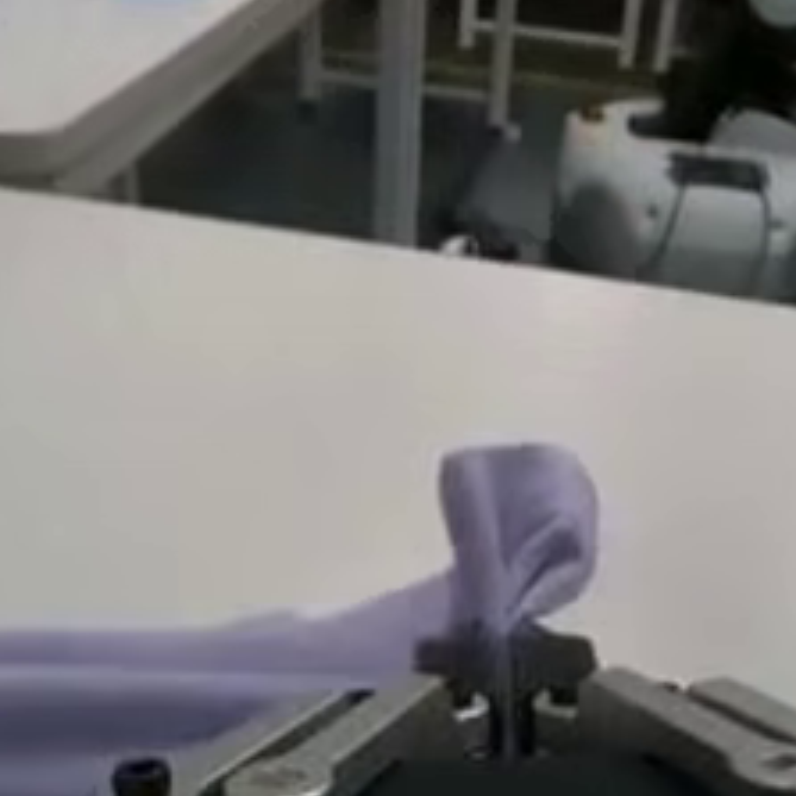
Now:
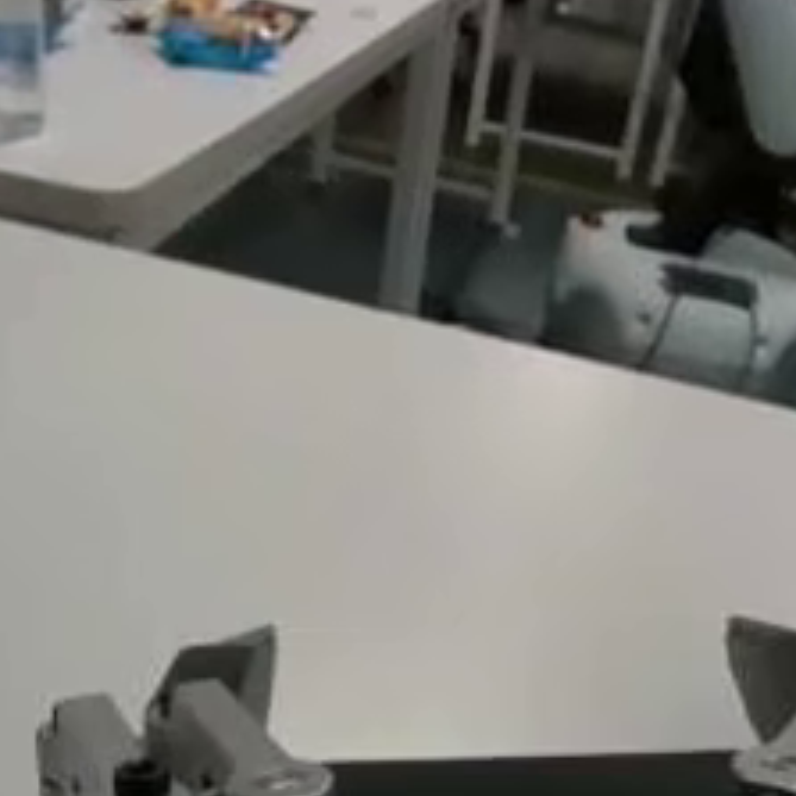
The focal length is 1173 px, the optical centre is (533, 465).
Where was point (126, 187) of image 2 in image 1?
[53, 127]
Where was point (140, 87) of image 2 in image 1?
[73, 16]
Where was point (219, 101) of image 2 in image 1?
[158, 24]
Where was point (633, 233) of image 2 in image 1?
[636, 124]
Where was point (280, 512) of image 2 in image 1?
[219, 471]
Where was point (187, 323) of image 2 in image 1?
[120, 269]
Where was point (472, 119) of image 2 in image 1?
[464, 18]
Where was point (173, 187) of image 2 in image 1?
[108, 122]
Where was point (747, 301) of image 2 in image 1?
[759, 185]
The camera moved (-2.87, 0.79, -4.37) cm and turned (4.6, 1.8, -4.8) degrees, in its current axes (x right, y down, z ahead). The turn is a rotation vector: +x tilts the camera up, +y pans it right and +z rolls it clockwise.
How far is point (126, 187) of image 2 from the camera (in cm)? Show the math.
Match in image 1: (53, 127)
Lens distortion: small
With the camera's turn undone = (53, 127) rotated by (-4.6, -1.8, 4.8) degrees = (46, 183)
Disparity in x = 46 - 126 = -80 px
Pixels from centre = 46 - 533 = -487 px
Depth = (focal length * move right - pixels from centre * move ahead) / disparity = (1173 * (-2.87) - (-487) * (-4.37)) / (-80) = (-3366.51 - 2128.19) / (-80) = -5494.7 / (-80) = 68.7 cm
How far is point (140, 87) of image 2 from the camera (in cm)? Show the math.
Match in image 1: (73, 16)
Lens distortion: small
With the camera's turn undone = (73, 16) rotated by (-4.6, -1.8, 4.8) degrees = (79, 79)
Disparity in x = 79 - 140 = -61 px
Pixels from centre = 79 - 533 = -454 px
Depth = (focal length * move right - pixels from centre * move ahead) / disparity = (1173 * (-2.87) - (-454) * (-4.37)) / (-61) = (-3366.51 - 1983.98) / (-61) = -5350.49 / (-61) = 87.7 cm
